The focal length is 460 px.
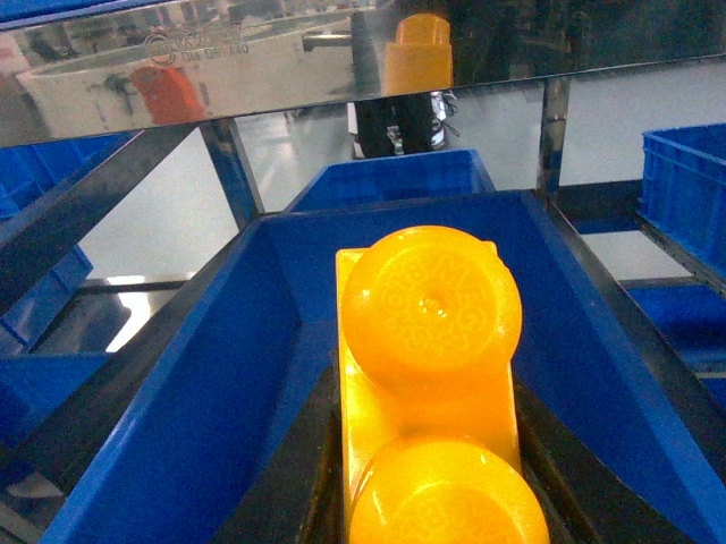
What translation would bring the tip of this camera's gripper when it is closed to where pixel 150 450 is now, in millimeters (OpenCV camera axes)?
(-165, 97, 225)

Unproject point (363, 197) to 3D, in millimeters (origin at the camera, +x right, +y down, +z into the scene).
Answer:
(-16, -189, 1026)

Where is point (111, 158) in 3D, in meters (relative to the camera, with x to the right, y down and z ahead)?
(-0.380, -0.183, 0.675)

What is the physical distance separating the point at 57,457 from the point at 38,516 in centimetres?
5.4

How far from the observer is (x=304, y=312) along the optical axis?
673 mm

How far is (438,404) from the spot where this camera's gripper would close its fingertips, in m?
0.027

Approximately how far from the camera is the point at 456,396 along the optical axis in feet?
0.239

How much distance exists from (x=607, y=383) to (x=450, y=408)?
28.6 centimetres

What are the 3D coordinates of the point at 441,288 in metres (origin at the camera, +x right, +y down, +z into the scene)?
(0.010, 0.001, 0.068)

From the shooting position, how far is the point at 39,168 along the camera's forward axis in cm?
61.9

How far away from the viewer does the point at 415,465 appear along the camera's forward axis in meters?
0.066

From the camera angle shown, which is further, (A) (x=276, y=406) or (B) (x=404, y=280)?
(A) (x=276, y=406)

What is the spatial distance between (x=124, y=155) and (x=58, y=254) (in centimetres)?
20.7

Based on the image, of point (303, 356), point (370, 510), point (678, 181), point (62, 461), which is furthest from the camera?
point (678, 181)

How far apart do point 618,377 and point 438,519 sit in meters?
0.278

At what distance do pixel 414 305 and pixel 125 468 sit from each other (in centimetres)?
31.0

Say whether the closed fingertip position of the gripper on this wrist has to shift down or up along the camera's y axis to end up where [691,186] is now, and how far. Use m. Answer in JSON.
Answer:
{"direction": "up", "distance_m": 0.181}

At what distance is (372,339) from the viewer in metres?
0.067

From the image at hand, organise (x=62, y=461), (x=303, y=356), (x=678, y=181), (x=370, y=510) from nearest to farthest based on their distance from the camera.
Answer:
1. (x=370, y=510)
2. (x=62, y=461)
3. (x=303, y=356)
4. (x=678, y=181)

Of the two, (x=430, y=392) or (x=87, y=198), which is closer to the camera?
(x=430, y=392)

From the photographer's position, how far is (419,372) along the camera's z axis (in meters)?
0.067

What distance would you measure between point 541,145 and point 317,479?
3.098 feet

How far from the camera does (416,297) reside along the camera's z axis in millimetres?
67

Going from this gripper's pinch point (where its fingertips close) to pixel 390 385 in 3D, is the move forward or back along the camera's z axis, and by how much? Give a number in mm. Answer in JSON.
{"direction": "back", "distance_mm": 29}

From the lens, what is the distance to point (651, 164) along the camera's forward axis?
87.5cm

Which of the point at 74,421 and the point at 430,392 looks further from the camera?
the point at 74,421

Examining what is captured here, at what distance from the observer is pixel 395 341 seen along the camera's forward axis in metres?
0.066
